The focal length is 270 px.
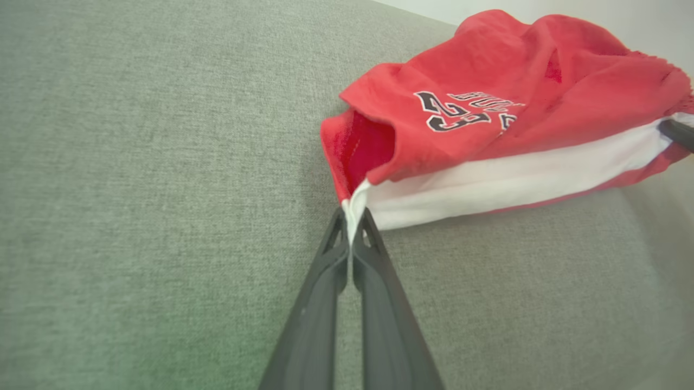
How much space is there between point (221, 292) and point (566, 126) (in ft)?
0.69

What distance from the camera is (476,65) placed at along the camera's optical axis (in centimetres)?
18.2

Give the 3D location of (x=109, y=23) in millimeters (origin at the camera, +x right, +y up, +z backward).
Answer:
(-143, 111, -146)

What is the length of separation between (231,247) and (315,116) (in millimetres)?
89

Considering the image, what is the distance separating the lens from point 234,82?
148mm

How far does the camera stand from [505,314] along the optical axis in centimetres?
13.5

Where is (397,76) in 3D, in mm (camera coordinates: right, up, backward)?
(31, 80, -159)

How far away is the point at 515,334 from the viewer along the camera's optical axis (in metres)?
0.13

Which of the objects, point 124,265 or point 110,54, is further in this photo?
point 110,54

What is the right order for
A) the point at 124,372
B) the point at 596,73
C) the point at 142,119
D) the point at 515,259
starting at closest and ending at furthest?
the point at 124,372
the point at 142,119
the point at 515,259
the point at 596,73

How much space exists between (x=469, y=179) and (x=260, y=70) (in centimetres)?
13.9

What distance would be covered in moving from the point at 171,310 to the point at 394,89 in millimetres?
145

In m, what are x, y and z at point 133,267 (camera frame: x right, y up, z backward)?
(-0.079, -0.022, -0.093)

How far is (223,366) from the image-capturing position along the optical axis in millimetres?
90

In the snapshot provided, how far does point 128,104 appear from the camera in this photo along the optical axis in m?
0.12

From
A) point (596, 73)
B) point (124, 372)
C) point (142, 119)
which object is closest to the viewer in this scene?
point (124, 372)

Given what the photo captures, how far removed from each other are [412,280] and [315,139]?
0.295 feet

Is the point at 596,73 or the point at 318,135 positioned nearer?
the point at 318,135

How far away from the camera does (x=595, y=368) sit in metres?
0.14

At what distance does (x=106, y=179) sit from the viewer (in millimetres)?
103

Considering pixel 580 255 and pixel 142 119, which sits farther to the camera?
pixel 580 255

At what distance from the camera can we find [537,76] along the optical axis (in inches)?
6.75

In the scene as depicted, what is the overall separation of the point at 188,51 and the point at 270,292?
150 millimetres
